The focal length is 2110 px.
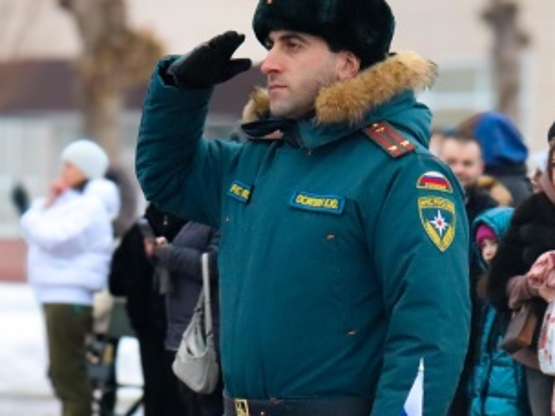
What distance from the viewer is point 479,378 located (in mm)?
9733

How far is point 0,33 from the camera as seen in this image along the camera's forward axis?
159 ft

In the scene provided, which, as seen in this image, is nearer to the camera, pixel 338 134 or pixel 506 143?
pixel 338 134

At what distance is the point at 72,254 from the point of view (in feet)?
44.5

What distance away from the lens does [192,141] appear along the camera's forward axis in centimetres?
554

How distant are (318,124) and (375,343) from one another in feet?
1.84

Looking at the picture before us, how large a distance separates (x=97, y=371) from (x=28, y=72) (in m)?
35.6

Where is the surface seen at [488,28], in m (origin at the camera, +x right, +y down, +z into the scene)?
(4.59, -3.93, 46.56)

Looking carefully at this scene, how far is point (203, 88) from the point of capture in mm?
5394

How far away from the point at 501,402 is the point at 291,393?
4569mm

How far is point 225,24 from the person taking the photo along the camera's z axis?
165 feet

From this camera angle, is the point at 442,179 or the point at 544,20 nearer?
the point at 442,179

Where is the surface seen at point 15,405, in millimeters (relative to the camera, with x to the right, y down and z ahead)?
(-2167, 1643, 17452)

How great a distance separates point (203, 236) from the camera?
38.9ft

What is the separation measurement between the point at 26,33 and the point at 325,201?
4398 centimetres

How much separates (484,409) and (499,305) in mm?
496

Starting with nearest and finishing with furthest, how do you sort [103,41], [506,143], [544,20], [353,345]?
[353,345]
[506,143]
[103,41]
[544,20]

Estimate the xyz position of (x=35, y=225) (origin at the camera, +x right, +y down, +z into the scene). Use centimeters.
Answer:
(-156, 11, 1357)

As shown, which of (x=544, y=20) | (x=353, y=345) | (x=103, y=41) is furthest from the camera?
(x=544, y=20)

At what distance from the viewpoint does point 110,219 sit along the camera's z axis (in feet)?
45.0

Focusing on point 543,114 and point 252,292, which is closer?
point 252,292

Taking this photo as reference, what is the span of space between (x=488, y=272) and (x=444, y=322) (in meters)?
4.67

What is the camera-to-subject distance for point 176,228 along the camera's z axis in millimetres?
6050
